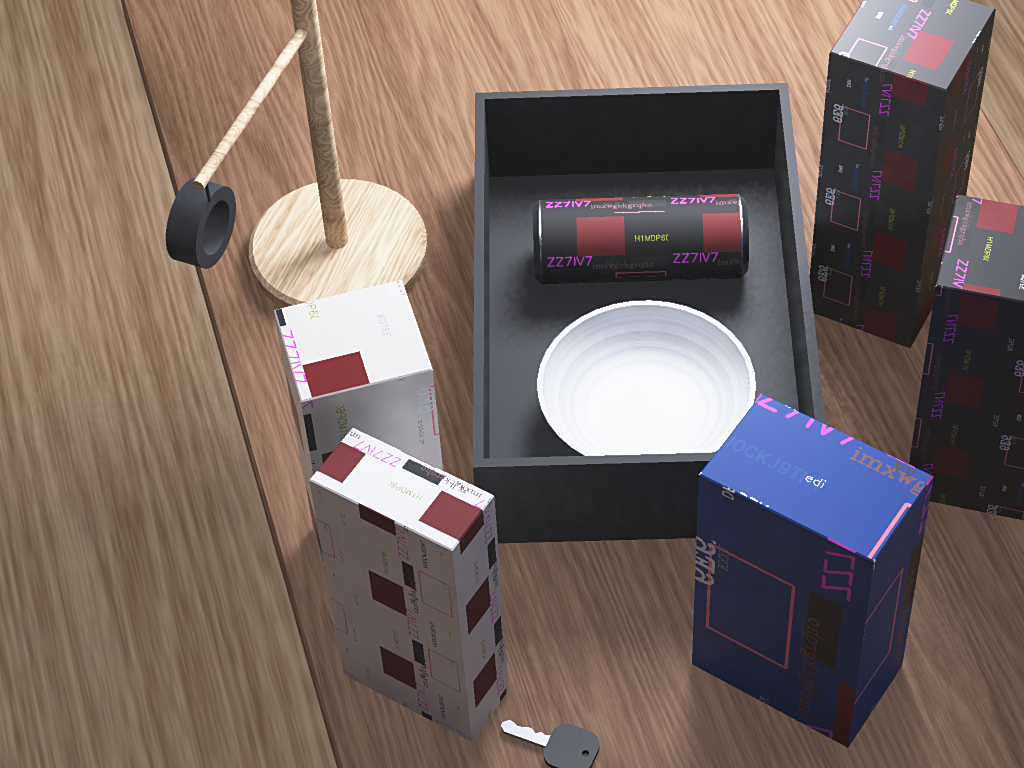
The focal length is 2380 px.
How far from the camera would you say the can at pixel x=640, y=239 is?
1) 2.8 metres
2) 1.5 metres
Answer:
2
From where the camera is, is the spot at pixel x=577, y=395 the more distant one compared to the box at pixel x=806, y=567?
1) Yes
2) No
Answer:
1
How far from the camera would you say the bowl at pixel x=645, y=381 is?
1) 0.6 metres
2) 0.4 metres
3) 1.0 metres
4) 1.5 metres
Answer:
4
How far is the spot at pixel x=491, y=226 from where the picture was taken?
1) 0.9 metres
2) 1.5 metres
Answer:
2
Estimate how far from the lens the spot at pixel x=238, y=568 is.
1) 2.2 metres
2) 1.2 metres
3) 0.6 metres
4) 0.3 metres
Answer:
1
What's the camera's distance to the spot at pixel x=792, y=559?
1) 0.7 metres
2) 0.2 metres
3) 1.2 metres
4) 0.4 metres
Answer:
3
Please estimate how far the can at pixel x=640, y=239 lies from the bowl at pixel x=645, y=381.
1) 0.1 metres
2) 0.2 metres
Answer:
1
